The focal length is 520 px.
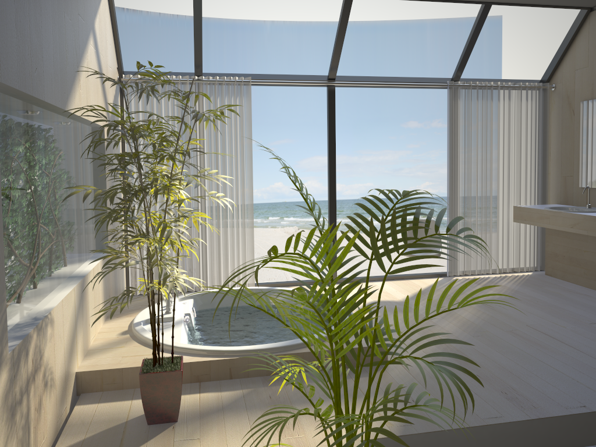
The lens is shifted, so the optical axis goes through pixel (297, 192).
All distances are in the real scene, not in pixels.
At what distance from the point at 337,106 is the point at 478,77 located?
4.26 meters

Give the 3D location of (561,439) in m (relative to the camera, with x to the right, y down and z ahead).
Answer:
(1.30, 1.22, 2.53)

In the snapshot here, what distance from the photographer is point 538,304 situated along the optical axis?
4515 mm

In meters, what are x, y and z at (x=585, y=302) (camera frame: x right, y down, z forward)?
(2.53, 0.97, 4.53)

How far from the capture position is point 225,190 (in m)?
5.00

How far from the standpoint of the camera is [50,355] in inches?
93.4

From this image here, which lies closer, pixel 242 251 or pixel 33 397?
pixel 33 397

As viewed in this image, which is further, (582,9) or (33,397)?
(582,9)

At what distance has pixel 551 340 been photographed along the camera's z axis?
3.60 metres

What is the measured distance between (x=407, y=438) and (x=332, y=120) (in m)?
3.49

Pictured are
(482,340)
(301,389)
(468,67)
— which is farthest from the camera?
(468,67)

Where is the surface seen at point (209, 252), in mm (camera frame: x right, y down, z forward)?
(-872, 587, 5060)

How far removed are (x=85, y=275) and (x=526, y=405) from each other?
8.53 ft

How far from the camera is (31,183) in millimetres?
2298

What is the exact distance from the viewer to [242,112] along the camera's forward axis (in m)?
4.99

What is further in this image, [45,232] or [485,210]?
[485,210]

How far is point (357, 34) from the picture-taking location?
51.0 ft

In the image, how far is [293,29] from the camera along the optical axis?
15.4 meters

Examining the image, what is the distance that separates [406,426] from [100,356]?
1804mm

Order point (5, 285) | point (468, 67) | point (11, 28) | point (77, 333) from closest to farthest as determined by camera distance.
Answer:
point (5, 285)
point (11, 28)
point (77, 333)
point (468, 67)

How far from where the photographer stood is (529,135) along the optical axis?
5638 millimetres

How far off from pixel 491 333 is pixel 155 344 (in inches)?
97.0

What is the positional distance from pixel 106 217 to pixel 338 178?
13.6m
